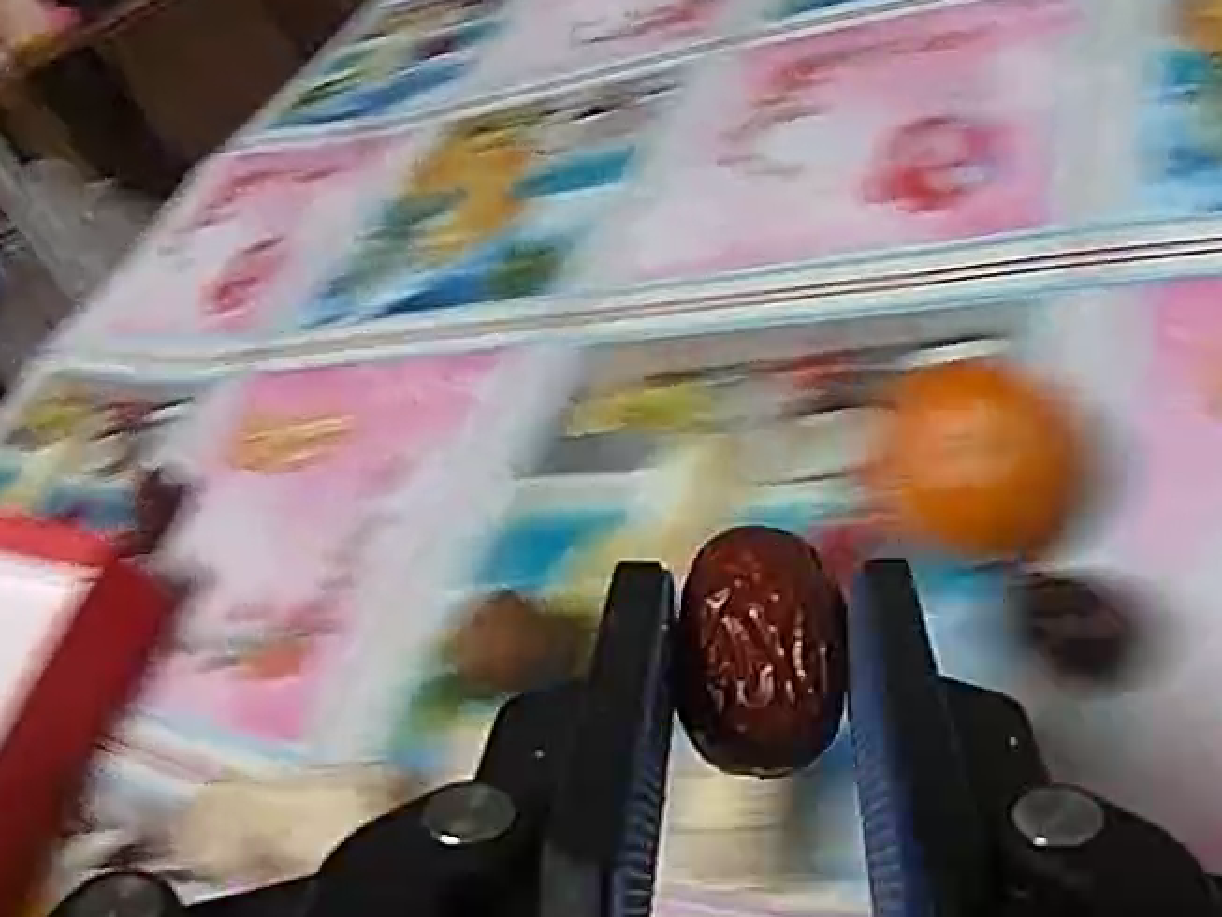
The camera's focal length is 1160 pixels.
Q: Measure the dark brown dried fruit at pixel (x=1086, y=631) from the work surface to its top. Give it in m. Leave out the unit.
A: 0.017
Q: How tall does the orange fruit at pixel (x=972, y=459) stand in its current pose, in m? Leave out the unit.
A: 0.032
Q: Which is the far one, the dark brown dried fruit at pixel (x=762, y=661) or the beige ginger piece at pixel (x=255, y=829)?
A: beige ginger piece
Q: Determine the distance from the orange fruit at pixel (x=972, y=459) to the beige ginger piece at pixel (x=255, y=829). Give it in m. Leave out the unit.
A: 0.167
